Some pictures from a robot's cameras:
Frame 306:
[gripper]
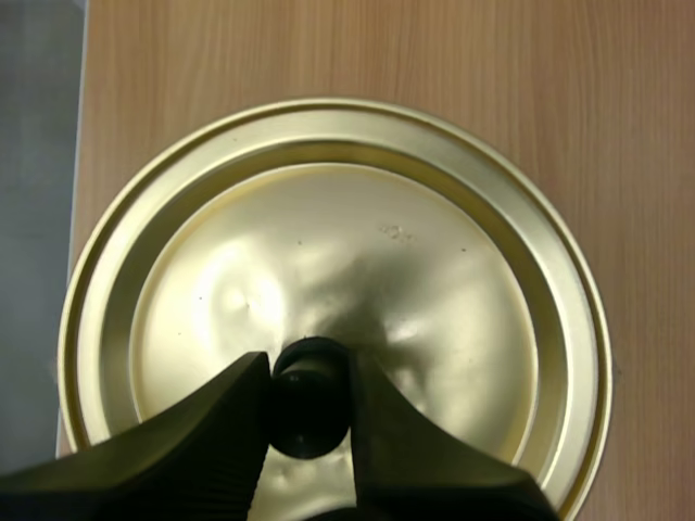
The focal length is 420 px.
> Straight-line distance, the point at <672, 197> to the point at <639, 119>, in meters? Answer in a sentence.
distance from the point at <672, 197> to the point at <639, 119> is roughly 0.055m
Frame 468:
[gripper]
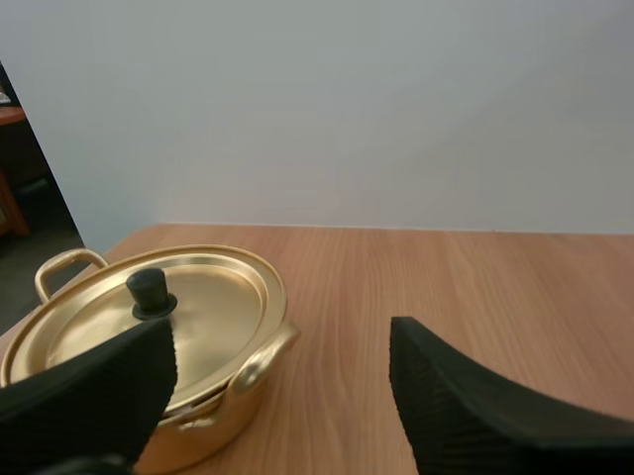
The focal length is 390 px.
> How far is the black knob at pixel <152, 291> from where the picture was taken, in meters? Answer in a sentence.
The photo places the black knob at pixel <152, 291> at a depth of 0.244m.
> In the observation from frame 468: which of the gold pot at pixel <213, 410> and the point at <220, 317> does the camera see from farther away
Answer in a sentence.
Ranking the gold pot at pixel <213, 410> and the point at <220, 317> by depth, the farther comes out as the point at <220, 317>.
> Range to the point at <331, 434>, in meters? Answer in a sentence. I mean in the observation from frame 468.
Relative to the camera, the point at <331, 434> sits at a depth of 0.246m.
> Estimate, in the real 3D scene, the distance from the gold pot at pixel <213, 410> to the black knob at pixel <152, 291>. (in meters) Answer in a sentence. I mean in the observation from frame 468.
A string stretched from the gold pot at pixel <213, 410> to the black knob at pixel <152, 291> would measure 0.092m.
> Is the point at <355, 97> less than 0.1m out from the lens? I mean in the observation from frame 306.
no
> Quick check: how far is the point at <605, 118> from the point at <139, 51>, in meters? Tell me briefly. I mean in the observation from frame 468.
The point at <605, 118> and the point at <139, 51> are 0.511m apart.
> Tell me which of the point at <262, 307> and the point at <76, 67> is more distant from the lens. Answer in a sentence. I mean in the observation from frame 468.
Between the point at <262, 307> and the point at <76, 67>, the greater distance from the camera belongs to the point at <76, 67>.
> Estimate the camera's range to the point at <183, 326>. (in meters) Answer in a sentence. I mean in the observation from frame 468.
The camera sees the point at <183, 326> at a depth of 0.240m.
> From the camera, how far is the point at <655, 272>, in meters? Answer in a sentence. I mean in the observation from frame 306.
The camera sees the point at <655, 272> at a depth of 0.270m.
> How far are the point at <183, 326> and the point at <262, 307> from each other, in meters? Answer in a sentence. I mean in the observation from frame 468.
Taking depth into account, the point at <183, 326> and the point at <262, 307> are 0.050m apart.
